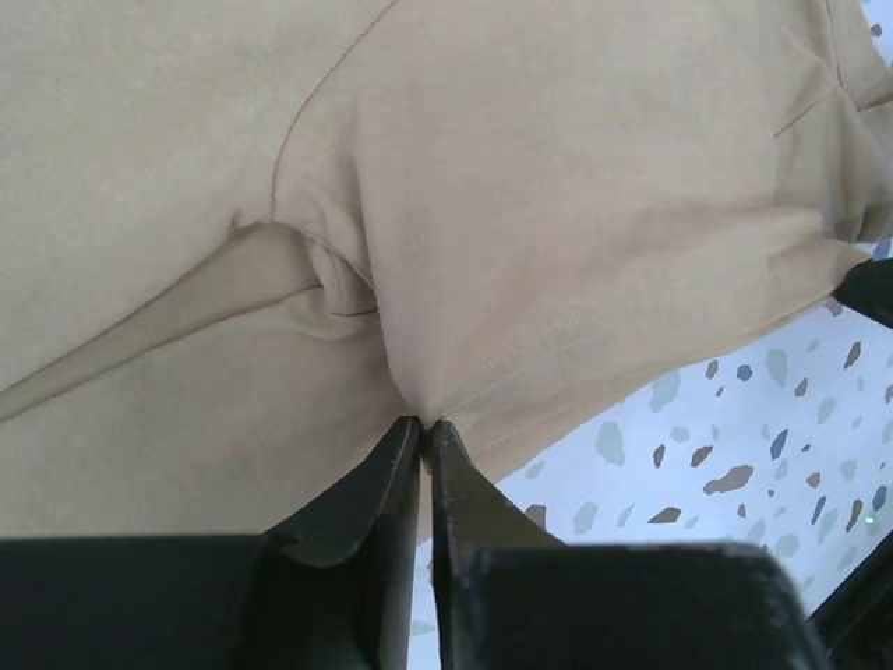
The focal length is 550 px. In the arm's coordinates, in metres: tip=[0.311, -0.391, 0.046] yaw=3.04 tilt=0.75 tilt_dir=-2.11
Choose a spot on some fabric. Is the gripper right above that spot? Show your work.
Fabric: pixel (302, 224)
Where the gripper would land: (392, 397)
Offset right in the picture: about -0.030 m
Offset up in the picture: about 0.054 m
Picture right, in the arm's axes = (cos(yaw), sin(yaw)) = (cos(3.04), sin(3.04)) = (-0.995, 0.101)
Picture up, in the arm's axes = (-sin(yaw), cos(yaw)) = (-0.101, -0.995)
Move = offset right * picture right + offset up * picture up = -0.030 * (-0.995, 0.101) + 0.054 * (-0.101, -0.995) = (0.024, -0.057) m
Goal = tip + move = (0.311, -0.391) + (0.024, -0.057) = (0.335, -0.448) m
Length of the move = sqrt(0.024^2 + (-0.057)^2) = 0.062 m
Lined up (within 0.02 m)? 0.062 >= 0.02, so no
